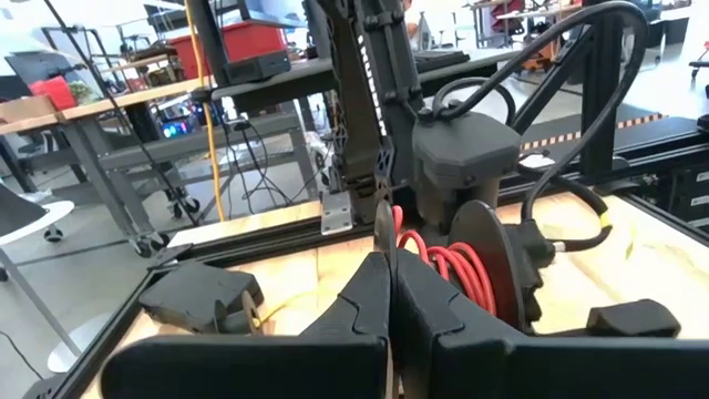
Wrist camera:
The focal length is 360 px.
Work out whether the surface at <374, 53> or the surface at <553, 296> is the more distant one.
The surface at <553, 296>.
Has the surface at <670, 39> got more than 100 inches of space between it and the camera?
Yes.
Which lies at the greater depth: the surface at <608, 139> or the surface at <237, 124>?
The surface at <237, 124>.
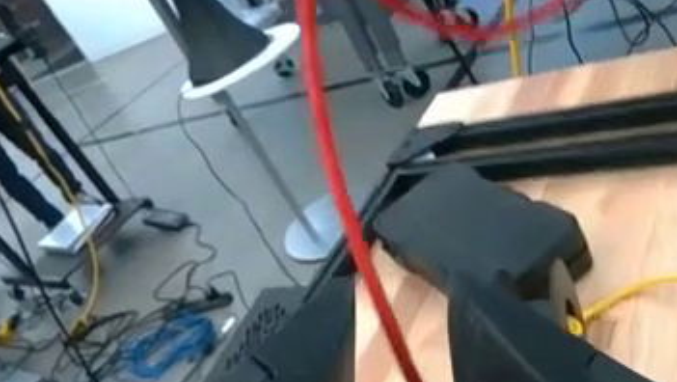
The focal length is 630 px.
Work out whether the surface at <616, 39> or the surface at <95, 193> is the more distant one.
The surface at <95, 193>.
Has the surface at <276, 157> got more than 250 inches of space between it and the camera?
No.
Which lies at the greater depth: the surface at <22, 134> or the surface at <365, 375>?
The surface at <22, 134>.
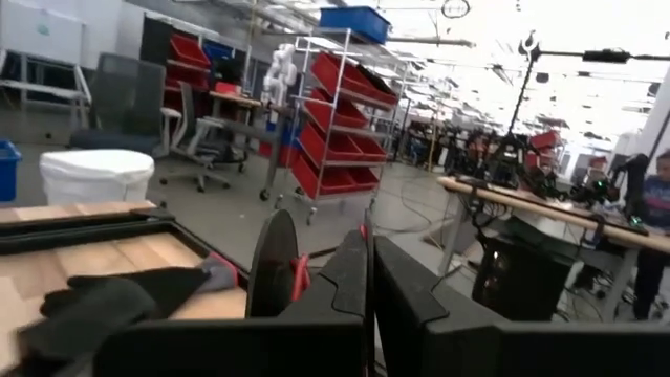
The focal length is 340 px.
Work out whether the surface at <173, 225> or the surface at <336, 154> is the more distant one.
The surface at <336, 154>.
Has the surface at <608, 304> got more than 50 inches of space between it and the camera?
Yes.
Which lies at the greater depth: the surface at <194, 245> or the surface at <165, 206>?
The surface at <165, 206>.
